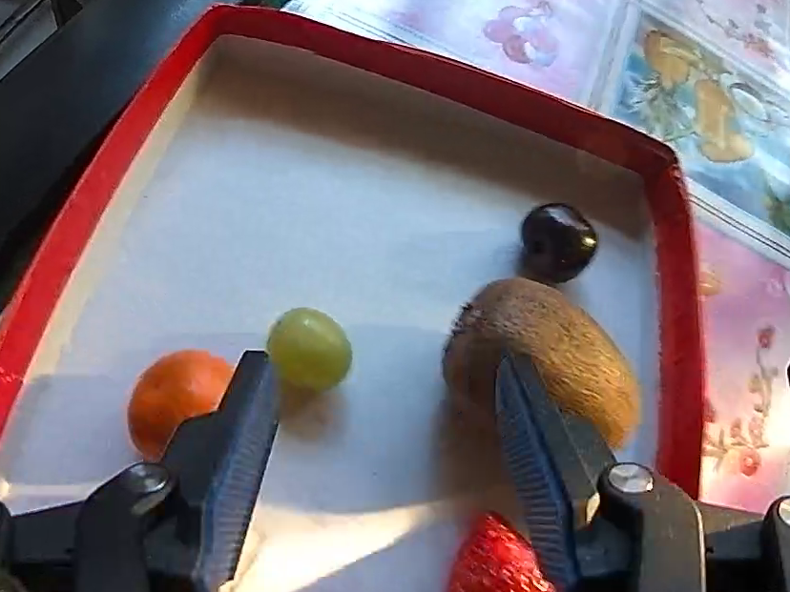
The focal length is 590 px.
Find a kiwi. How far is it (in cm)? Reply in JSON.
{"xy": [524, 316], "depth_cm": 14.8}
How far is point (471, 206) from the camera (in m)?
0.213
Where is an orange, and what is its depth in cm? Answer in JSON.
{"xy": [184, 385], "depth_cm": 13.3}
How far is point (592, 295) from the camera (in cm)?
20.2
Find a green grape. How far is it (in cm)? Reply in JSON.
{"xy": [306, 342], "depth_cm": 15.5}
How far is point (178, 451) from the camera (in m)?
0.082
